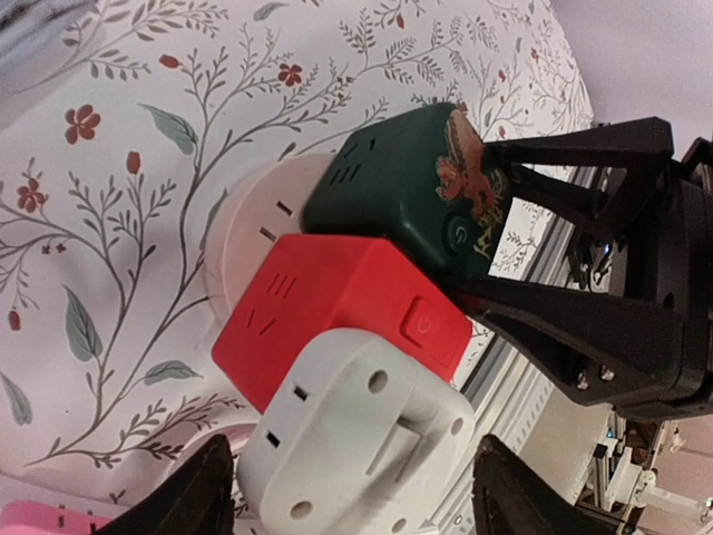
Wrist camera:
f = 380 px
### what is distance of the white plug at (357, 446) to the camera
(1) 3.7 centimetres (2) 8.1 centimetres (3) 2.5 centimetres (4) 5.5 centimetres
2

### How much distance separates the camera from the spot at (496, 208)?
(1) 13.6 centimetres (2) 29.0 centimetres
1

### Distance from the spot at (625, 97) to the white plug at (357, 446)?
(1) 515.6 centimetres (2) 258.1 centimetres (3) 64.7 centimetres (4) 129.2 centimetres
3

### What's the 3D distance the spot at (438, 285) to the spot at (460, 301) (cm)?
0.9 centimetres

